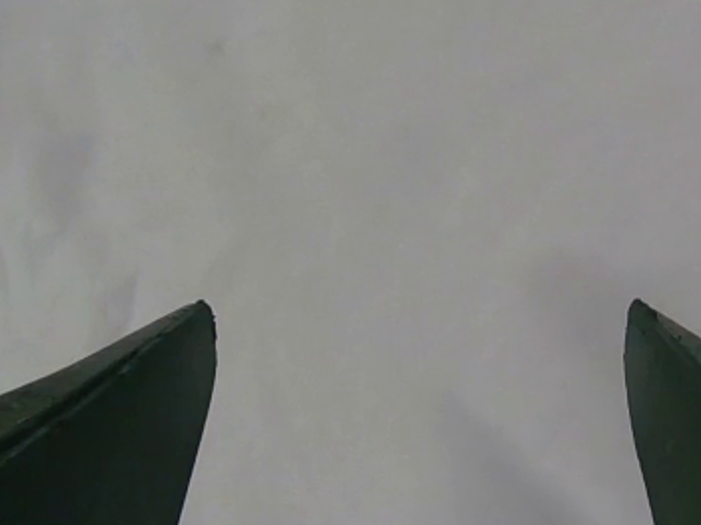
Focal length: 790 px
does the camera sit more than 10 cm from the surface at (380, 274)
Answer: Yes.
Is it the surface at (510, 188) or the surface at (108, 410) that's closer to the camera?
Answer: The nearer one is the surface at (108, 410).
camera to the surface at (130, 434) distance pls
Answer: Estimated at 11.6 cm.
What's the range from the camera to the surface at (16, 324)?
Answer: 30.2 cm or so.
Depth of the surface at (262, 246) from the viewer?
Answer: The surface at (262, 246) sits about 27.0 cm away.
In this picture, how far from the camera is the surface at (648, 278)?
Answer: That's 22.9 cm.
